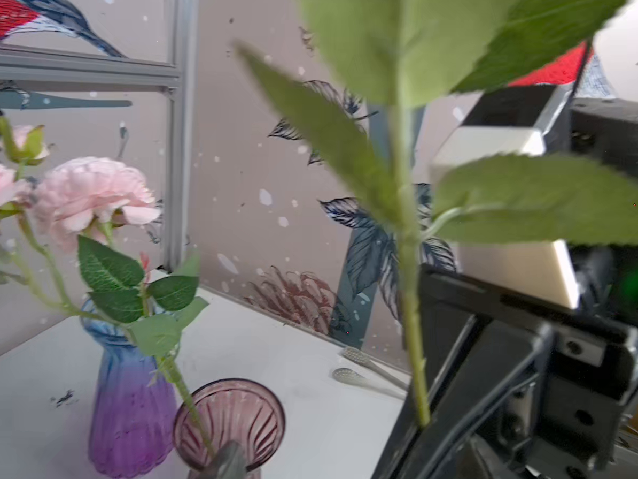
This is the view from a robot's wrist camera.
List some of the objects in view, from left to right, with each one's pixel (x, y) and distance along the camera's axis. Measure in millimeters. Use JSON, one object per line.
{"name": "pink artificial flower", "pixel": [76, 192], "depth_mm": 247}
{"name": "blue purple glass vase", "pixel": [133, 416], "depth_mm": 432}
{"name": "spoon", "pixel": [345, 375], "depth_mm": 700}

